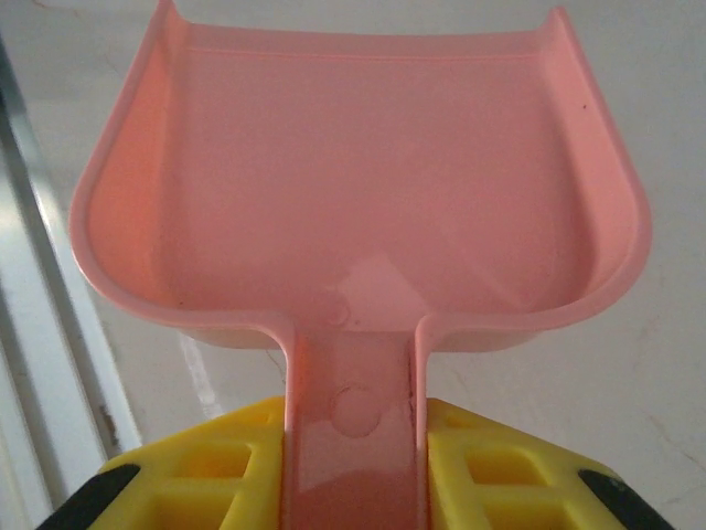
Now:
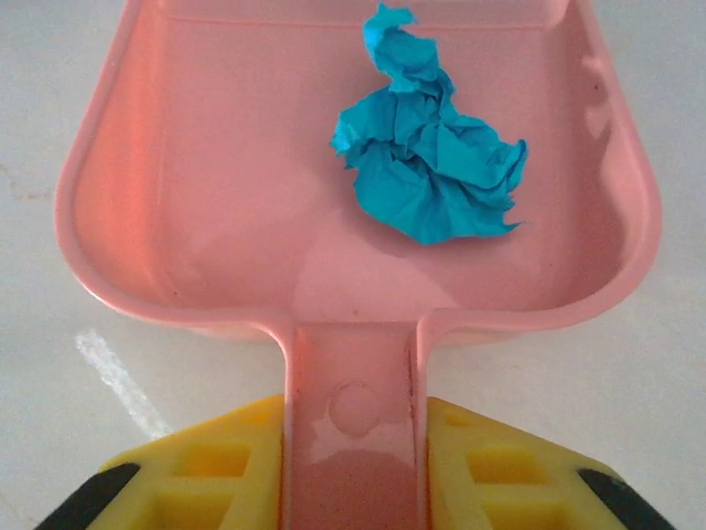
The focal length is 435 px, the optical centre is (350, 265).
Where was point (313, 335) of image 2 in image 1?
moved
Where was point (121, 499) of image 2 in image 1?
on the gripper
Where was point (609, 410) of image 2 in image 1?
[558, 333]
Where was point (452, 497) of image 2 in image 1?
on the gripper
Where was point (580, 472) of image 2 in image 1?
on the gripper
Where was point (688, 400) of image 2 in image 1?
[608, 343]
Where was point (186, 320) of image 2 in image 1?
moved
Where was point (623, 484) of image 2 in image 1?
on the gripper
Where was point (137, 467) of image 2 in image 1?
on the gripper
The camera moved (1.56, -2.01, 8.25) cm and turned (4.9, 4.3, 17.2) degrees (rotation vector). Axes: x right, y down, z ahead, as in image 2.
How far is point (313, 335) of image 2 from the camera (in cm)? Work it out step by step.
In image 1: it moved, so can't triangulate
Depth by eye ≈ 8.3 cm
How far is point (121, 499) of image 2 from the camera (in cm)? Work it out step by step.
In image 1: it moves with the camera, so can't triangulate
Depth by eye ≈ 6.1 cm
